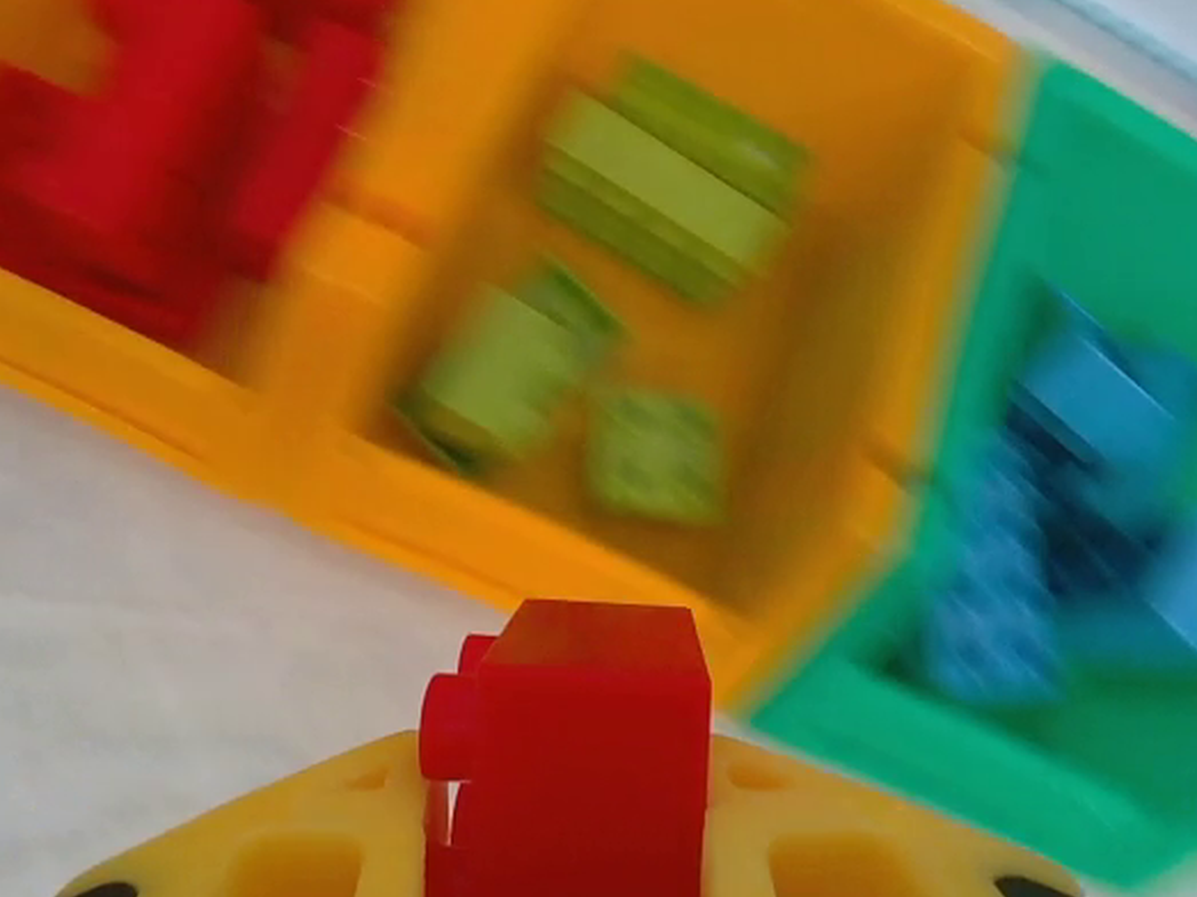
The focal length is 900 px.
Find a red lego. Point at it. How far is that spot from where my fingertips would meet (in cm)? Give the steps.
Where the fingertips would meet: at (562, 786), depth ≈ 9.3 cm
Red lego: at (571, 728), depth ≈ 6.1 cm
Ahead = object depth - fingertip depth = 6.1 - 9.3 = -3.2 cm
Right of the fingertips ≈ 0.0 cm
Down from the fingertips ≈ -1.6 cm
Total distance = √(ahead² + right² + down²) = √((-3.2)² + 0.0² + (-1.6)²) = 3.6 cm
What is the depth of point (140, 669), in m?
0.219
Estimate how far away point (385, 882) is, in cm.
6.3
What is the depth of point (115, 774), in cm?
21.2
